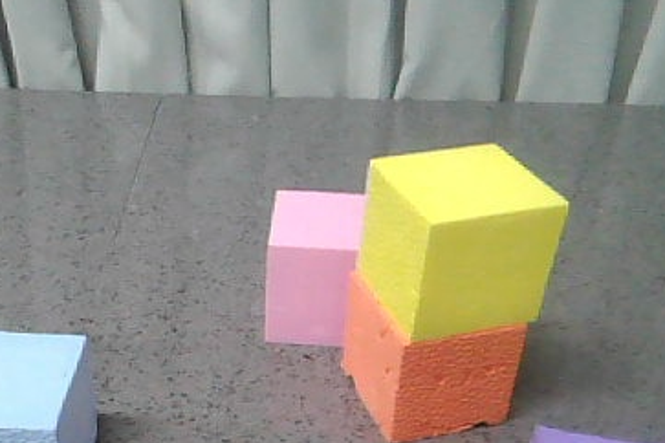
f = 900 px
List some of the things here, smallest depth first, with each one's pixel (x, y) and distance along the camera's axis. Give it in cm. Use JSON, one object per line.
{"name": "yellow cube", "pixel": [457, 240], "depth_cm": 35.9}
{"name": "orange cube", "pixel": [413, 390], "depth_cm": 40.4}
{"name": "pink cube", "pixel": [314, 244], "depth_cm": 44.8}

